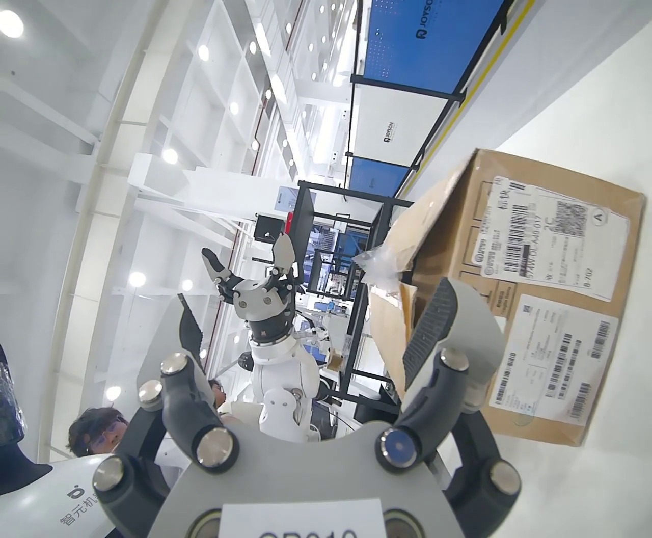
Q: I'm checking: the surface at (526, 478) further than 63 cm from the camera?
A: No.
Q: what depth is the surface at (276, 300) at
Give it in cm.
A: It's 34.2 cm away.
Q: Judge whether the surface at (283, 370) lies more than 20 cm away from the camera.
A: Yes.
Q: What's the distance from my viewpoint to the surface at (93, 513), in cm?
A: I'd estimate 28.7 cm.
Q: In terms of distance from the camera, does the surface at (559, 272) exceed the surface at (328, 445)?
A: Yes.
